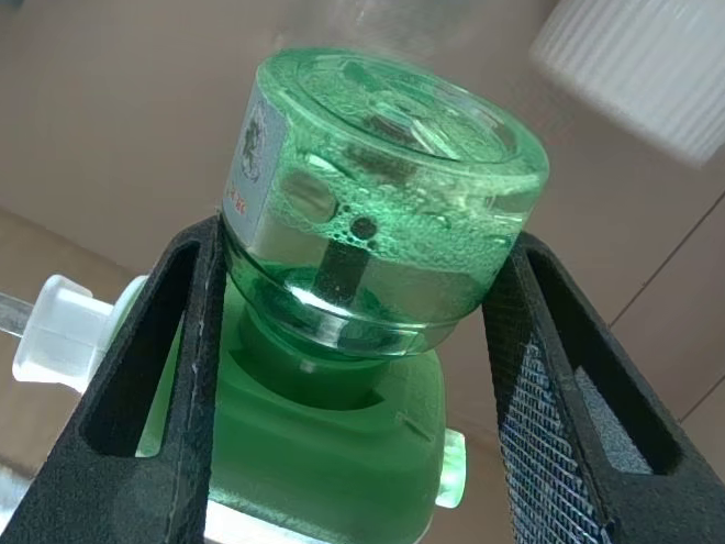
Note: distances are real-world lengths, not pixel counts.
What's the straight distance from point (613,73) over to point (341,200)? 8.9 inches
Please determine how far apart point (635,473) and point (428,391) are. 1.9 inches
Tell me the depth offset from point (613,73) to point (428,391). -6.3 inches
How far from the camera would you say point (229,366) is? 4.5 inches
